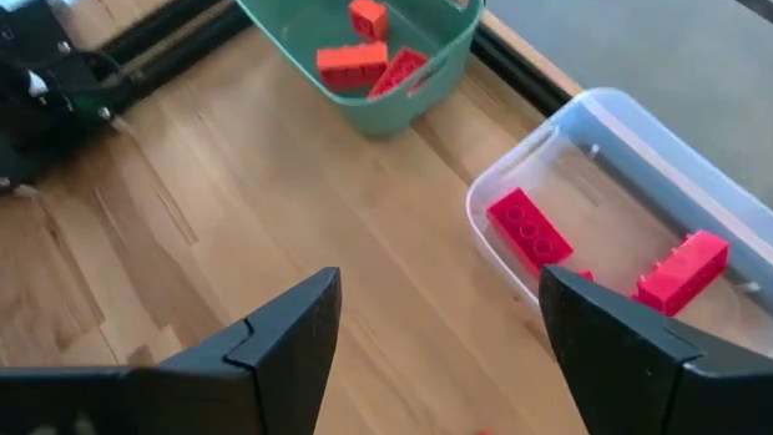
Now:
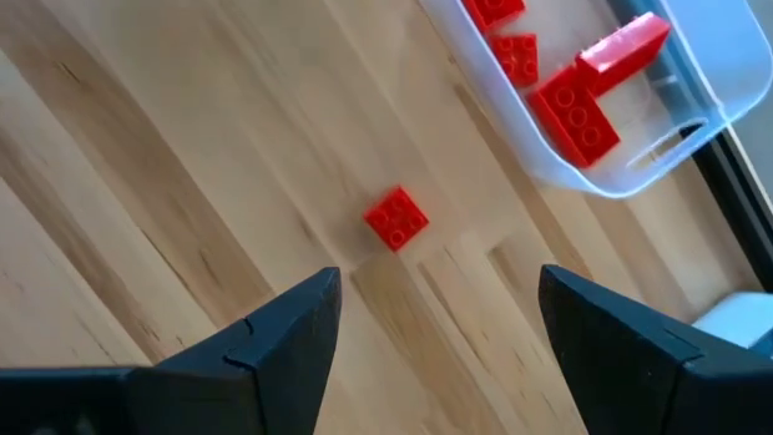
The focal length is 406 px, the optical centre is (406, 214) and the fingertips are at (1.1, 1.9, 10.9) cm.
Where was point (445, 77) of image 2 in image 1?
[512, 315]
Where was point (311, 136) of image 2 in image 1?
[400, 388]
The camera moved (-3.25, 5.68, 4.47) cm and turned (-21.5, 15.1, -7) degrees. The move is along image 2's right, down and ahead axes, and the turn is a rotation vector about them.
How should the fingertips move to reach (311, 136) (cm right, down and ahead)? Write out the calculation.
In image 1: (400, 388)
Lens distortion: small
Corrected for the turn = (400, 388) rotated by (21.5, -15.1, 7) degrees = (282, 221)
Parallax in y = 221 - 136 = 85 px
Pixels from centre = 221 - 214 = 7 px
Depth = (focal length · move down - pixels from centre · move ahead) / parallax = (406 · 5.68 - 7 · 4.47) / 85 = (2306.08 - 31.29) / 85 = 2274.79 / 85 = 26.8 cm
Right of the camera = (x - centre x) · depth / focal length = (311 - 406) · 26.8 / 406 = -6.3 cm
Down from the camera = (y - centre y) · depth / focal length = (136 - 214) · 26.8 / 406 = -5.1 cm
From the fingertips = (right, down, depth) - fingertips = (-6.3, -5.1, 26.8) - (1.1, 1.9, 10.9) = (-7.4, -7.0, 15.9) cm
Would closing now pinch that exact spot? no
